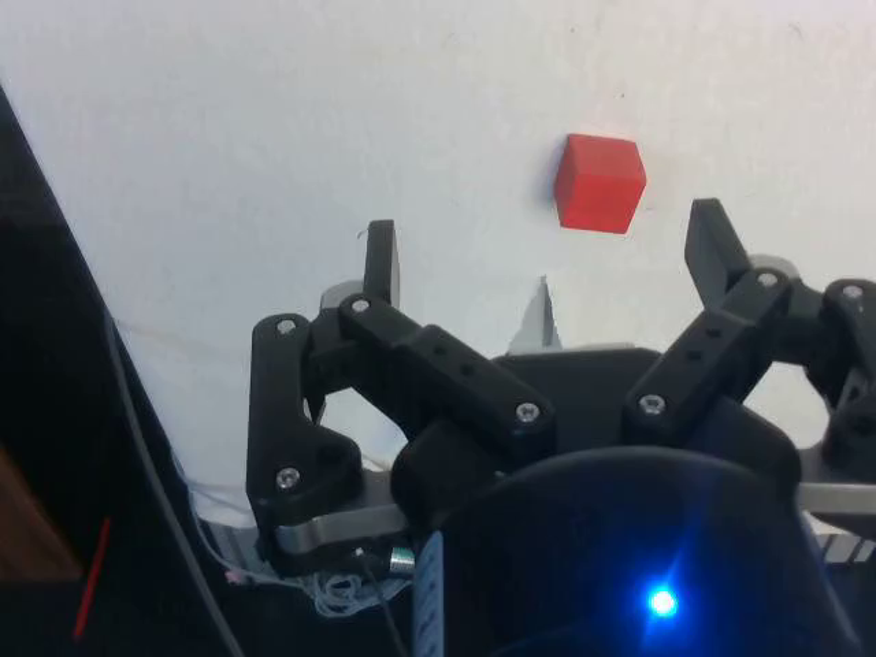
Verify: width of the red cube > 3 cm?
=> Yes
